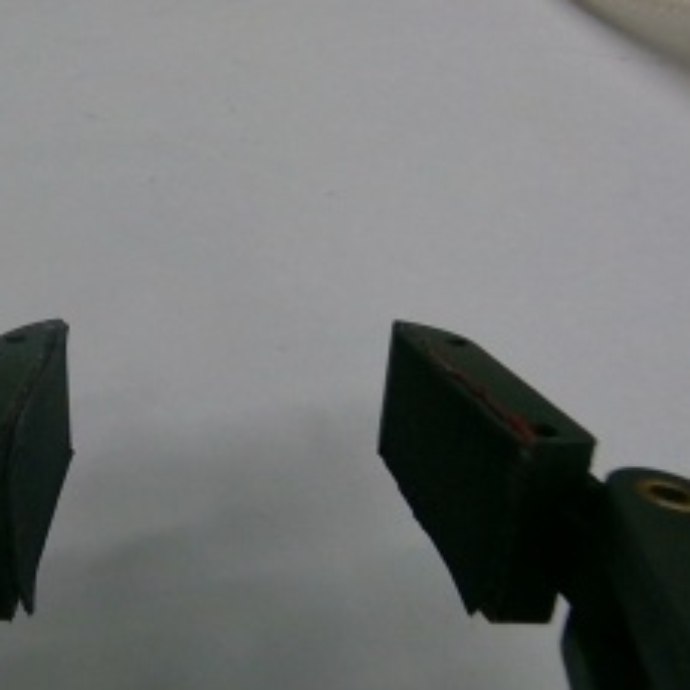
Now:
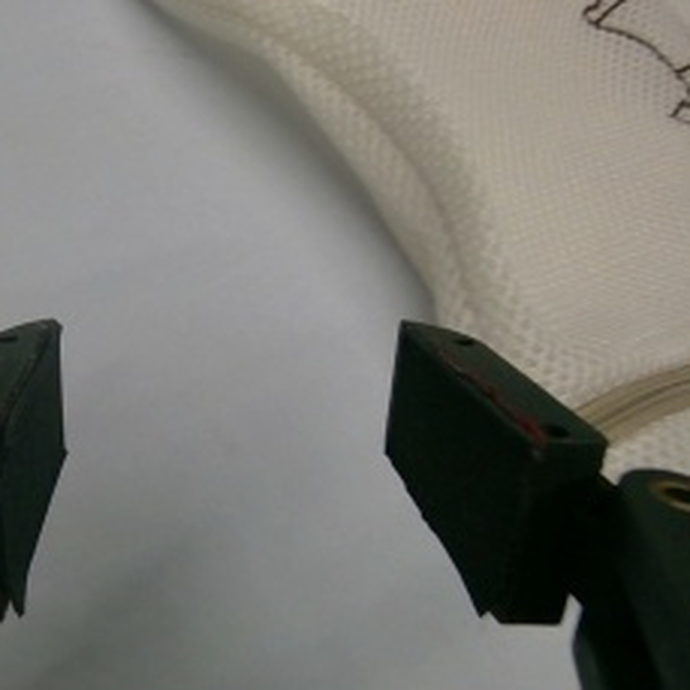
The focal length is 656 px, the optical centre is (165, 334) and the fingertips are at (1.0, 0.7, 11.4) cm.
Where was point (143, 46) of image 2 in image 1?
[619, 55]
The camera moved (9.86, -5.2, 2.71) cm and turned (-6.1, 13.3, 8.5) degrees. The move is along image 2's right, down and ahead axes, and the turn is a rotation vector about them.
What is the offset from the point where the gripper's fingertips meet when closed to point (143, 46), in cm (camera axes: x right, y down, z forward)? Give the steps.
In image 1: (619, 55)
Lens distortion: small
With the camera's turn undone = (619, 55) rotated by (6.1, -13.3, -8.5) degrees = (394, -44)
Disparity in x = 394 - 143 = 251 px
Pixels from centre = 394 - 165 = 229 px
Depth = (focal length × move right - pixels from centre × move ahead) / disparity = (656 × 9.86 - 229 × 2.71) / 251 = (6468.16 - 620.59) / 251 = 5847.57 / 251 = 23.3 cm
Right of the camera = (x - centre x) × depth / focal length = (143 - 165) × 23.3 / 656 = -0.8 cm
Down from the camera = (y - centre y) × depth / focal length = (46 - 334) × 23.3 / 656 = -10.2 cm
Offset = (right, down, depth) - fingertips = (-0.8, -10.2, 23.3) - (1.0, 0.7, 11.4) = (-1.8, -10.9, 11.9) cm
Between the fingers? no
